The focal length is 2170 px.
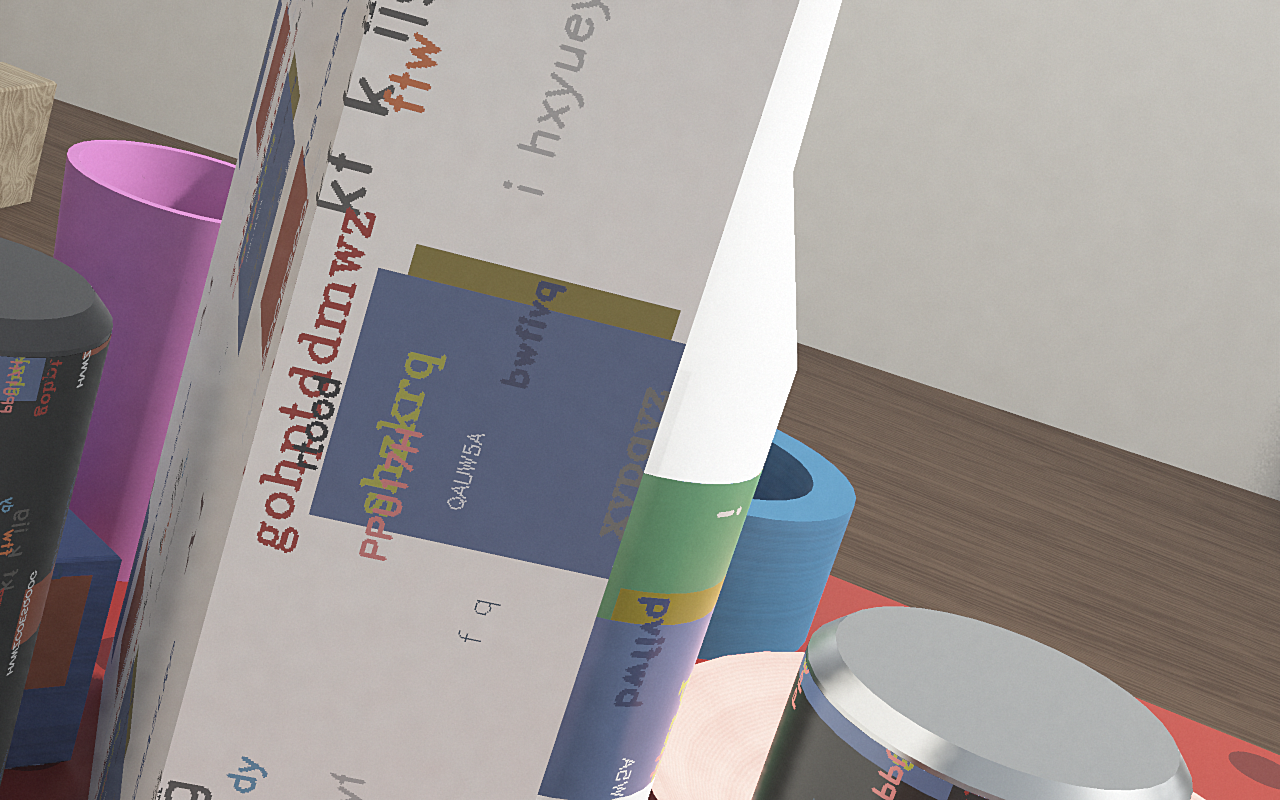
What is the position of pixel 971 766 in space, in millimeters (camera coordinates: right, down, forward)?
(56, 62, 366)

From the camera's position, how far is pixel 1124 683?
291.1 cm

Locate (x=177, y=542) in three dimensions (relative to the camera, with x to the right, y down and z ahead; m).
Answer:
(-0.084, 0.026, 0.396)

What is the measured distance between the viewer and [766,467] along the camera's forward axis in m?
0.715

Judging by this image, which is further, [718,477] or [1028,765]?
[718,477]

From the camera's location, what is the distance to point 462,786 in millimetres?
327

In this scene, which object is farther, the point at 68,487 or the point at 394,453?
the point at 68,487

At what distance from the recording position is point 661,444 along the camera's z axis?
17.05 inches

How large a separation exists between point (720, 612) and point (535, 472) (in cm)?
34.3

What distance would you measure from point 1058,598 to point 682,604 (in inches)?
109.52

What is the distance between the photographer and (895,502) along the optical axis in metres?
3.348

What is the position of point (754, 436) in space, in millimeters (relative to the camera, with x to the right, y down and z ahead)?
(23, 7, 444)

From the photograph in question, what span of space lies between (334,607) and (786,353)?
15.6cm

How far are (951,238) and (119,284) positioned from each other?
11.609ft

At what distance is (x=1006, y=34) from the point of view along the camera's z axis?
3895mm

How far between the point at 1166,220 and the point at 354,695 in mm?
3792

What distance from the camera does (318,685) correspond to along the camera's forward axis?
0.317 meters

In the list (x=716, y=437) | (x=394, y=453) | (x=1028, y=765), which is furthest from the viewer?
(x=716, y=437)

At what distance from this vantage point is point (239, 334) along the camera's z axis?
369 millimetres

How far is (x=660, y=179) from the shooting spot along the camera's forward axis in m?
0.299

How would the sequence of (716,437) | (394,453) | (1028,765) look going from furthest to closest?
1. (716,437)
2. (1028,765)
3. (394,453)

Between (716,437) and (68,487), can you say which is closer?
(68,487)

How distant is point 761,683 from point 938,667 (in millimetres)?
206
